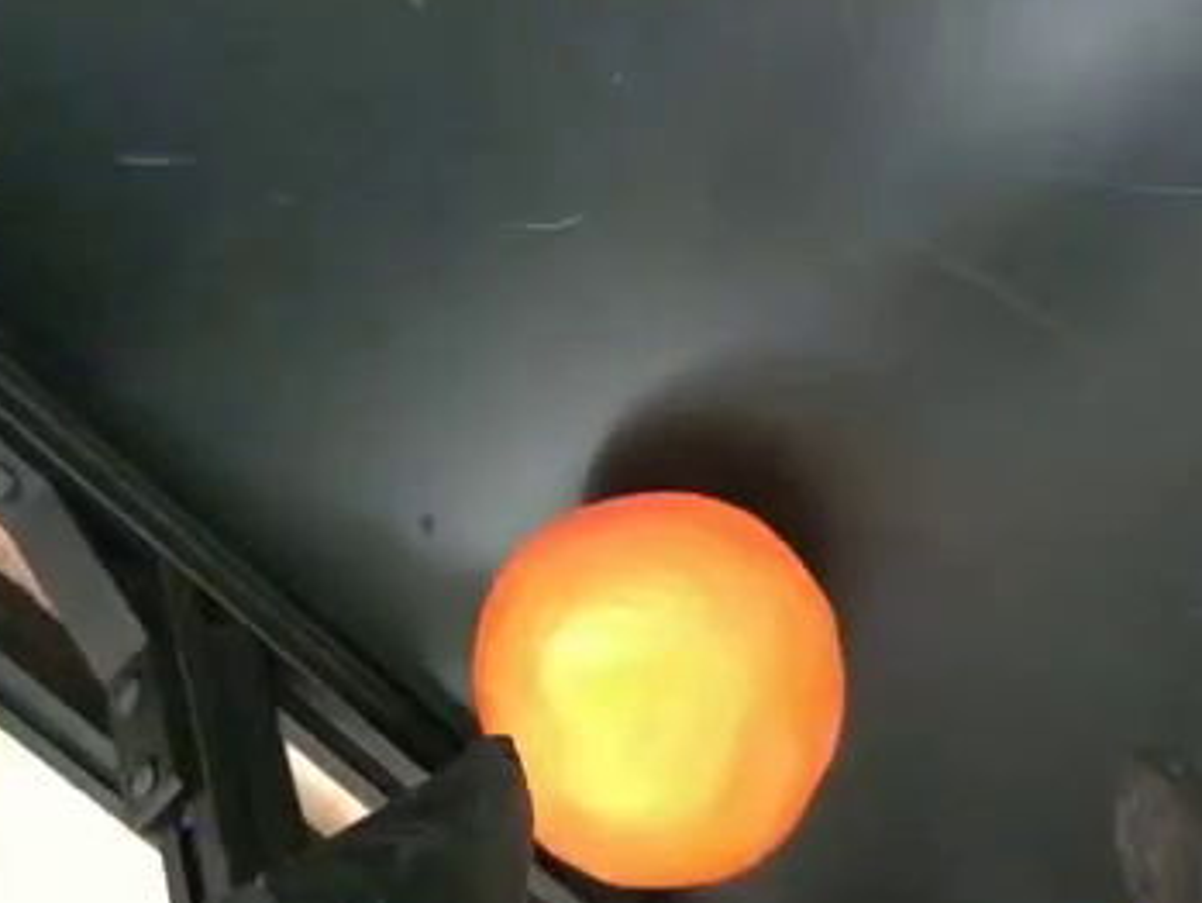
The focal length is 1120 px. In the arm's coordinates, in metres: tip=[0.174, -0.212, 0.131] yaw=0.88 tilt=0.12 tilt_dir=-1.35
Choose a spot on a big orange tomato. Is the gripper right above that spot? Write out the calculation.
Big orange tomato: at (656, 635)
Spot straight below the gripper: (828, 407)
Gap right in the picture: about -0.029 m
Gap up in the picture: about -0.025 m
Picture right, in the arm's axes = (cos(yaw), sin(yaw)) = (cos(0.88), sin(0.88)) = (0.637, 0.771)
Picture up, in the arm's axes = (-sin(yaw), cos(yaw)) = (-0.771, 0.637)
Move = gap right * picture right + gap up * picture up = -0.029 * (0.637, 0.771) + (-0.025) * (-0.771, 0.637) = (0.001, -0.038) m
New position = tip + move = (0.174, -0.212) + (0.001, -0.038) = (0.175, -0.250) m
Distance to move = sqrt(0.001^2 + (-0.038)^2) = 0.038 m
Lined up (within 0.02 m)? 0.038 >= 0.02, so no
